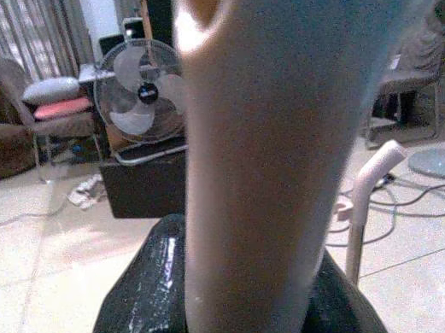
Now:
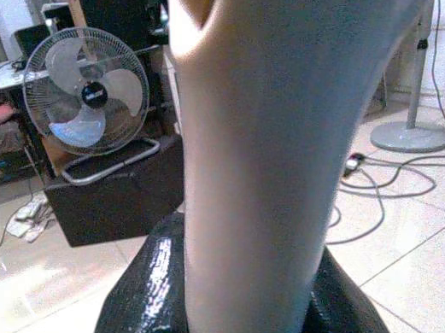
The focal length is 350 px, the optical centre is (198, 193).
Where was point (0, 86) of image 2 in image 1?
[79, 81]
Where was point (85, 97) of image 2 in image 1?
[140, 94]
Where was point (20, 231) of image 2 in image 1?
[77, 200]
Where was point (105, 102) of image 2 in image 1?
[155, 99]
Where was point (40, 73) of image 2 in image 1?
[110, 72]
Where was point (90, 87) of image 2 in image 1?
[146, 87]
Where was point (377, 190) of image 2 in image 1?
[395, 208]
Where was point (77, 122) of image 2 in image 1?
[132, 114]
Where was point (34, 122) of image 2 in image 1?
[99, 111]
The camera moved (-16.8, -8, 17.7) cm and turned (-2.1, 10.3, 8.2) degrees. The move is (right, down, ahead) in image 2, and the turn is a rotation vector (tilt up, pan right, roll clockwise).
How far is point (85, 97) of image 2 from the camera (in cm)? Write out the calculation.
Same point in image 1: (140, 94)
Lens distortion: small
Corrected for the turn = (140, 94) rotated by (2.1, -10.3, -8.2) degrees = (56, 89)
Shift in x = 56 - 85 = -29 px
Pixels from centre = 56 - 198 = -142 px
Depth = (focal length · move right - pixels from centre · move ahead) / shift = (350 · (-16.8) - (-142) · 17.7) / (-29) = (-5880 - (-2513.4)) / (-29) = -3366.6 / (-29) = 116.1 cm
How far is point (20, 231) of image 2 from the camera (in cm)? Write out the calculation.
Same point in image 1: (77, 200)
Lens distortion: small
Corrected for the turn = (77, 200) rotated by (2.1, -10.3, -8.2) degrees = (3, 211)
Shift in y = 211 - 231 = -20 px
Pixels from centre = 211 - 193 = 18 px
Depth = (focal length · move down - pixels from centre · move ahead) / shift = (350 · (-8) - 18 · 17.7) / (-20) = (-2800 - 318.6) / (-20) = -3118.6 / (-20) = 155.9 cm
